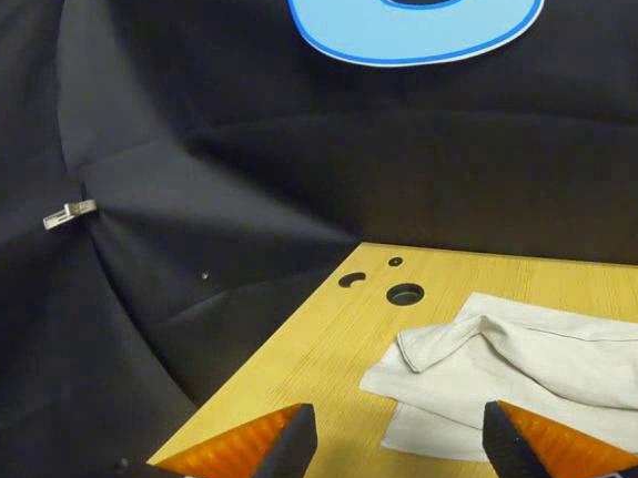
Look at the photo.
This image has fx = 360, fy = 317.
- Between pixel (247, 111) and pixel (149, 214), which is further from where the shot was taken?
- pixel (149, 214)
- Between pixel (571, 420) and pixel (408, 67), which is further from where the shot was taken?
- pixel (408, 67)
- Between pixel (323, 352) and pixel (564, 59), which is further from where the shot was taken?
- pixel (323, 352)
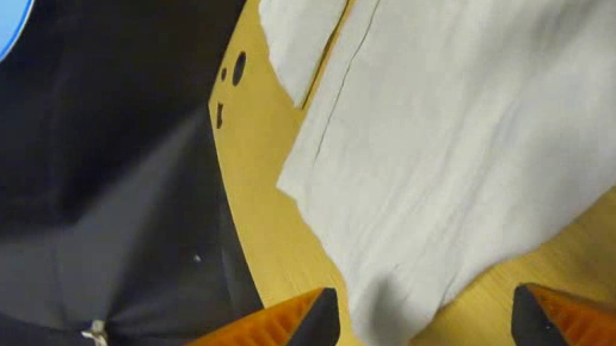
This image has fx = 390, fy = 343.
- Between pixel (584, 316) and pixel (320, 297), which is further from where the shot was taken?
- pixel (320, 297)
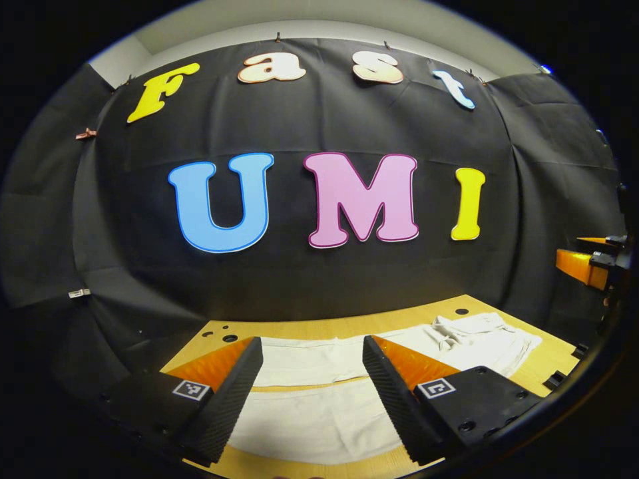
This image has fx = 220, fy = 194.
- Between pixel (337, 296) and pixel (263, 136), which is further from where the shot was taken?
- pixel (337, 296)
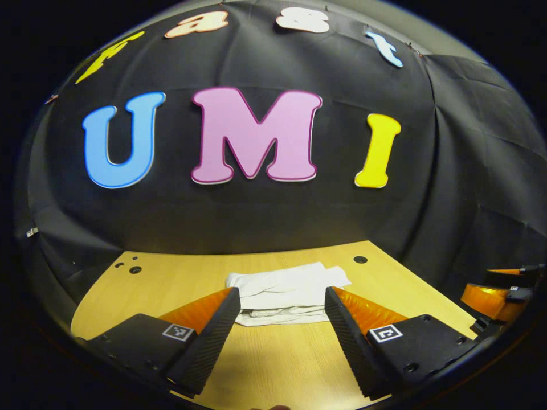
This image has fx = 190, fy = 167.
- Between pixel (396, 208) and pixel (355, 304), which is further from where the shot was taken?
- pixel (396, 208)
